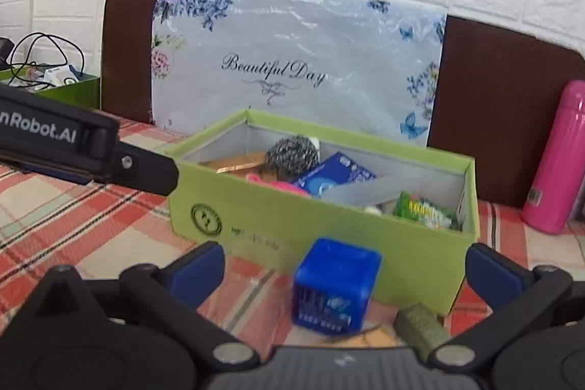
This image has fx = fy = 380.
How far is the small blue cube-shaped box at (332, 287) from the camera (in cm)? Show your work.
Real size ≈ 5.5 cm
Edges: (294, 276), (370, 299)
Apparent size = √((370 - 294)² + (299 - 276)²) = 79 px
Distance = focal length × real size / apparent size = 380 × 5.5 / 79 = 26.5 cm
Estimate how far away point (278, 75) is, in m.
0.551
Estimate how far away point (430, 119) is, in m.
0.511
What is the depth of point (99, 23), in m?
0.648
